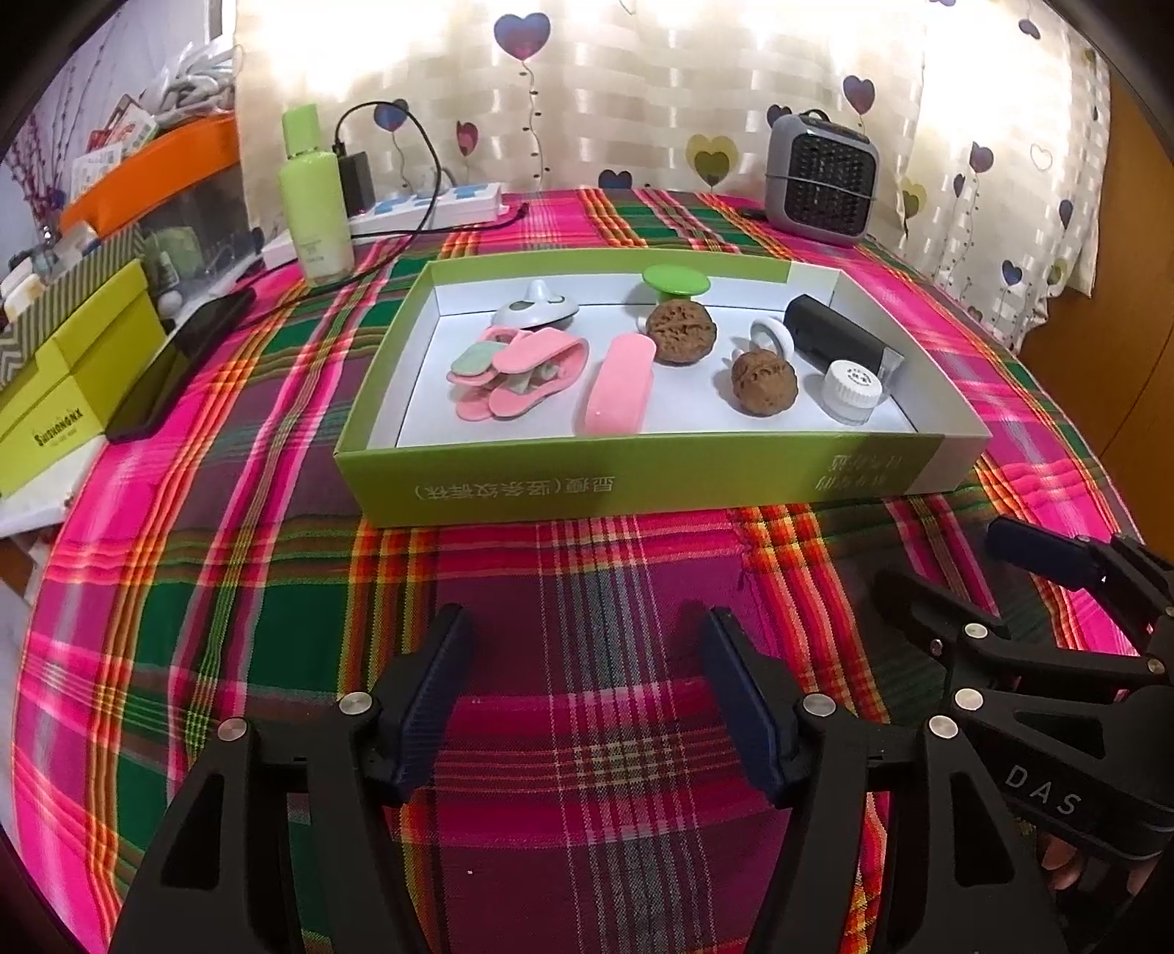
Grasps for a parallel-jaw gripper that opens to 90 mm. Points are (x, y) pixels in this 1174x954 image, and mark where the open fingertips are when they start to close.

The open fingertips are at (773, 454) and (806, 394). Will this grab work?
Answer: No

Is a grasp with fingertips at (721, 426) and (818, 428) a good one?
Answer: No

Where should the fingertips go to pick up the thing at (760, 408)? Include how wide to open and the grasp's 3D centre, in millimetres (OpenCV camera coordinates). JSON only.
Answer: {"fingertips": [[710, 398], [804, 401]], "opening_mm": 44, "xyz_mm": [72, -42, 176]}

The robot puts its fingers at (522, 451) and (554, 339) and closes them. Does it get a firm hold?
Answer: Yes

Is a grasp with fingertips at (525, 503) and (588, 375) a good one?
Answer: No

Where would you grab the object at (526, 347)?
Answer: [[473, 340], [578, 435]]

